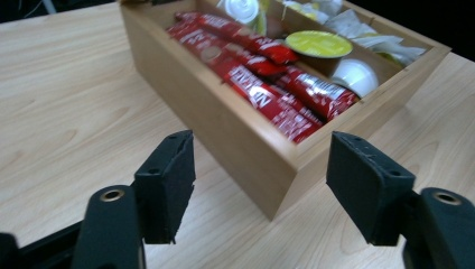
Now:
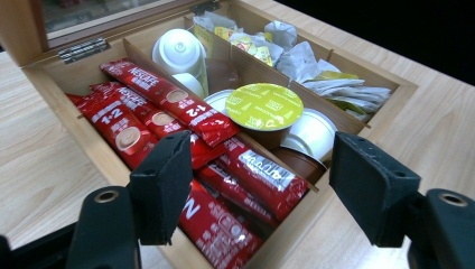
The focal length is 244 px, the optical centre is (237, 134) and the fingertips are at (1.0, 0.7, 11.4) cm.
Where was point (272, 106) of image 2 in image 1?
[326, 43]
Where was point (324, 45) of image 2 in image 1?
[366, 13]
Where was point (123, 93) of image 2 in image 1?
[201, 28]
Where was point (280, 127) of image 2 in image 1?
[334, 55]
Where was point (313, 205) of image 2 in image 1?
[358, 111]
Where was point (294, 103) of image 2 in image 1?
[344, 43]
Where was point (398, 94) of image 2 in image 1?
[432, 53]
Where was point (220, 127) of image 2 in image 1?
[284, 53]
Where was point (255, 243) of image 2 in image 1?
[313, 129]
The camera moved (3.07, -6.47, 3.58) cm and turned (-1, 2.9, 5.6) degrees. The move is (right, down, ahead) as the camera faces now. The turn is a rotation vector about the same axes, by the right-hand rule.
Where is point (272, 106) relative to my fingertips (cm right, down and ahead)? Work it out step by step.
Match in image 1: (326, 43)
Lens distortion: small
Without the rotation = (326, 43) rotated by (1, -2.9, -5.6) degrees = (303, 32)
Parallax in y = 32 - 106 = -74 px
Pixels from centre = 32 - 134 = -102 px
Depth = (focal length · move down - pixels from centre · move ahead) / parallax = (244 · (-6.47) - (-102) · 3.58) / (-74) = (-1578.68 - (-365.16)) / (-74) = -1213.52 / (-74) = 16.4 cm
Right of the camera = (x - centre x) · depth / focal length = (272 - 237) · 16.4 / 244 = 2.4 cm
Down from the camera = (y - centre y) · depth / focal length = (106 - 134) · 16.4 / 244 = -1.9 cm
From the fingertips = (right, down, depth) - fingertips = (2.4, -1.9, 16.4) - (1.0, 0.7, 11.4) = (1.4, -2.6, 5.0) cm
Would the fingertips close on that exact spot? no
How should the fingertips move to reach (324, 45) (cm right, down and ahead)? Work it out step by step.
Match in image 1: (366, 13)
Lens distortion: small
Without the rotation = (366, 13) rotated by (1, -2.9, -5.6) degrees = (339, -1)
Parallax in y = -1 - 45 = -46 px
Pixels from centre = -1 - 134 = -135 px
Depth = (focal length · move down - pixels from centre · move ahead) / parallax = (244 · (-6.47) - (-135) · 3.58) / (-46) = (-1578.68 - (-483.3)) / (-46) = -1095.38 / (-46) = 23.8 cm
Right of the camera = (x - centre x) · depth / focal length = (324 - 237) · 23.8 / 244 = 8.5 cm
Down from the camera = (y - centre y) · depth / focal length = (45 - 134) · 23.8 / 244 = -8.7 cm
From the fingertips = (right, down, depth) - fingertips = (8.5, -8.7, 23.8) - (1.0, 0.7, 11.4) = (7.5, -9.4, 12.4) cm
Would the fingertips close on that exact spot? no
